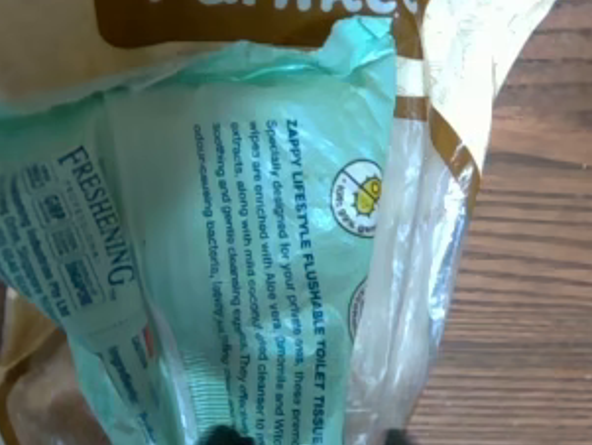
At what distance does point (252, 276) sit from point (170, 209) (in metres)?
0.016

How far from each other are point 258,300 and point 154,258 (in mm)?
17

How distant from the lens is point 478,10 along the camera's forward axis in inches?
5.39

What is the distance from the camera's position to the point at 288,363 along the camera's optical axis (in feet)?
0.323

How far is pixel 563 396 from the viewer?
210mm

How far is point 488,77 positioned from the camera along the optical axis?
0.146 m

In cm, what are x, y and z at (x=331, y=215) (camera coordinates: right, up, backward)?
(0.5, 0.1, -9.7)

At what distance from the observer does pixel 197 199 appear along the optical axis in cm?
9.4

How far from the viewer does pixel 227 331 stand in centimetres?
9.7

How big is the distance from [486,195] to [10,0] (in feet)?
0.411

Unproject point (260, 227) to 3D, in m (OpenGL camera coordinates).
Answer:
(-0.005, -0.001, -0.095)

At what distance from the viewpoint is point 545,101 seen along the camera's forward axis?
167 mm

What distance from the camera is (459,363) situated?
199 mm

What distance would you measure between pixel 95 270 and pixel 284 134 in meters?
0.035

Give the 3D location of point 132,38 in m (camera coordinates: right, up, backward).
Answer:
(-0.028, 0.031, -0.109)

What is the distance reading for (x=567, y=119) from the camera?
16.9 cm

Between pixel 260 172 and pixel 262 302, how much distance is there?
0.019m

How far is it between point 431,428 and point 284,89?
152 mm
